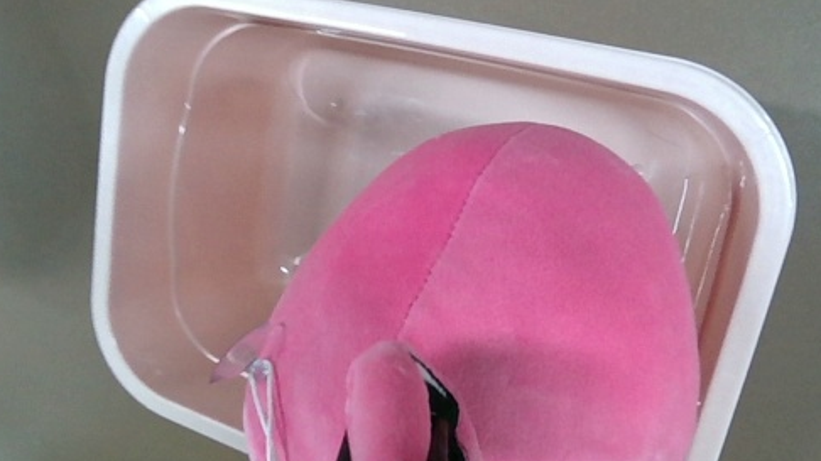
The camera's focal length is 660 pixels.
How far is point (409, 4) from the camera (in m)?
0.42
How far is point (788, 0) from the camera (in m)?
0.35
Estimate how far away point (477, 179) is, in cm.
20.5
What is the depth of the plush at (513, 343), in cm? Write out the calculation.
True size ≈ 13.9 cm
Edges: (246, 430), (688, 287)
Size in the image = √((688 - 246)² + (430 - 287)²) = 465 px
Distance = focal length · true size / size in the image = 660 · 13.9 / 465 = 19.7 cm
